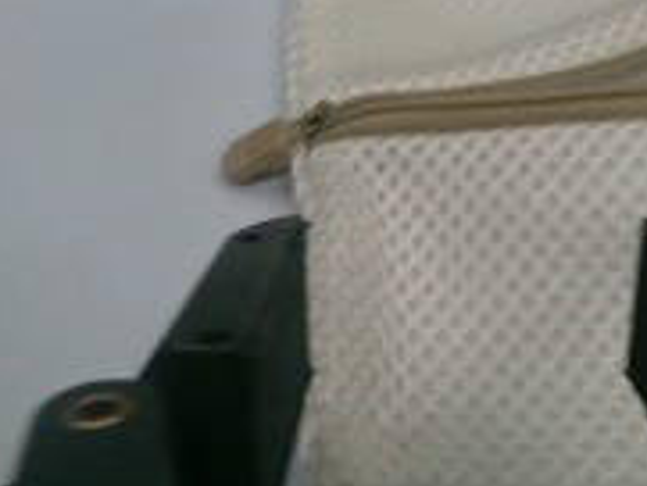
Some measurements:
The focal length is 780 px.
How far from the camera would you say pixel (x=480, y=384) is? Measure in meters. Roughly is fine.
0.13m
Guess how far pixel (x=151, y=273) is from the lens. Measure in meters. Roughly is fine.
0.15m
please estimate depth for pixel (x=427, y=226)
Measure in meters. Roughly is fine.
0.14m
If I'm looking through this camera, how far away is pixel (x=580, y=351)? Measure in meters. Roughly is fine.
0.13m
